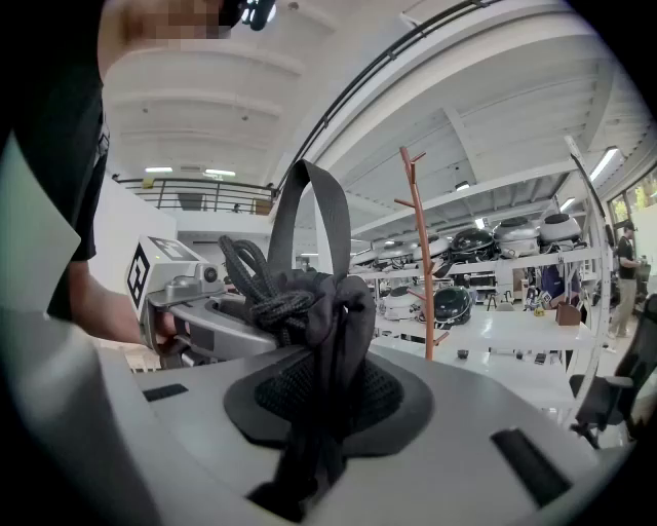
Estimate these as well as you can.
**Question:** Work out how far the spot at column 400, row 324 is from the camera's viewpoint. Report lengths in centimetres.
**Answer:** Estimated at 116.8 centimetres.

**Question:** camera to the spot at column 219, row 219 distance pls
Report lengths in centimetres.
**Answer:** Depth: 335.0 centimetres.

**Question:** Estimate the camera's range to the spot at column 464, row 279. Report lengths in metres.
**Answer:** It's roughly 3.913 metres from the lens.

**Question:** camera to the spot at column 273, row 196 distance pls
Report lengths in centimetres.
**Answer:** I'd say 400.7 centimetres.

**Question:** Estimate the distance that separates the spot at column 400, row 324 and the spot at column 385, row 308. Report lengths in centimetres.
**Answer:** 19.3 centimetres or so.

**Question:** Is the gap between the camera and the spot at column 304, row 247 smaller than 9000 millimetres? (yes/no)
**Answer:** yes

